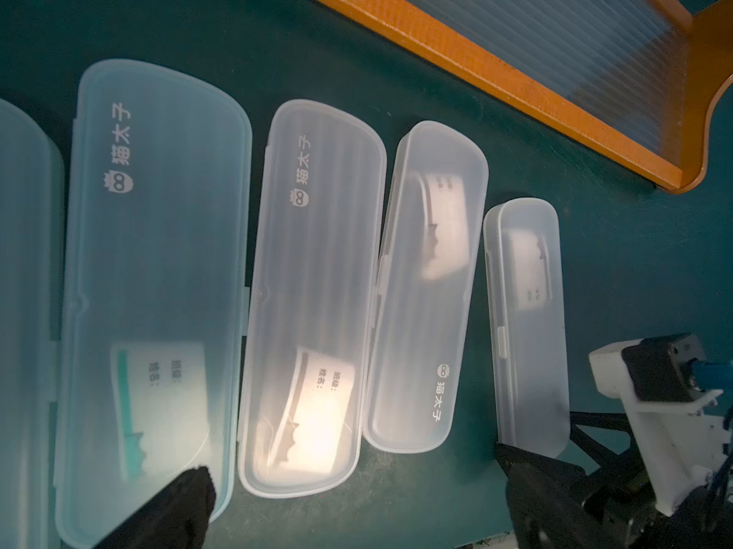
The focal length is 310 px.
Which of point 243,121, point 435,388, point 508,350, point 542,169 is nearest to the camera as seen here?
point 243,121

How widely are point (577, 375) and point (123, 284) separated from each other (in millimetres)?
372

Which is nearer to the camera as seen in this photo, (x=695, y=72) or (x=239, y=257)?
(x=239, y=257)

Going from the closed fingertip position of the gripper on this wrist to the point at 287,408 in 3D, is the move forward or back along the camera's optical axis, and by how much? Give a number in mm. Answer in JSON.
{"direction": "forward", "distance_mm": 80}

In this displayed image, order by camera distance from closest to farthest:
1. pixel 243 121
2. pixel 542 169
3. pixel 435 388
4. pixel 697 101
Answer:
1. pixel 243 121
2. pixel 435 388
3. pixel 542 169
4. pixel 697 101

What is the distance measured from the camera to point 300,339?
176 mm

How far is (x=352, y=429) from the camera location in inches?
7.48

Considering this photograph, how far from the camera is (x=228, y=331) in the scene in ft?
0.52

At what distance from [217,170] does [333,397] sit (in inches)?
5.28

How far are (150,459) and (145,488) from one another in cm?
1.3

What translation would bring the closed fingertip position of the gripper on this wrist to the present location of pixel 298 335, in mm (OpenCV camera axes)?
(-38, -22, 83)

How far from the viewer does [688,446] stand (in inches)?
6.91

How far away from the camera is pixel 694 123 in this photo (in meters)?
0.35

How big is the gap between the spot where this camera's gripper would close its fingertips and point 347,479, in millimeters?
133

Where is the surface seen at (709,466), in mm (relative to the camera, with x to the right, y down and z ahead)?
(199, 104, 175)

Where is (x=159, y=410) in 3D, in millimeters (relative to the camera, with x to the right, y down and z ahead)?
(-100, 62, 145)

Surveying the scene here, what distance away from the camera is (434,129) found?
0.709ft

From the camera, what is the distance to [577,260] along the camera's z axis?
0.30m

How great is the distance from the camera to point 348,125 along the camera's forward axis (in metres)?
0.19

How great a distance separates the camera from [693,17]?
1.167ft

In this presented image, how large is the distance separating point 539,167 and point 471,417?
214mm

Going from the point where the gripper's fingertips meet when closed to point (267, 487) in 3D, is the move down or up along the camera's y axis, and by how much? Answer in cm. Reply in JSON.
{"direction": "down", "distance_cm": 5.8}

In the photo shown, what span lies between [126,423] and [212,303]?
0.208 feet

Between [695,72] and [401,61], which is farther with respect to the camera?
[695,72]

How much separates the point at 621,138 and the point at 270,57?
0.32 meters

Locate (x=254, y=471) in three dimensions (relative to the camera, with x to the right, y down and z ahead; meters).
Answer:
(-0.062, 0.103, 0.165)

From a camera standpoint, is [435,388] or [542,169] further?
[542,169]
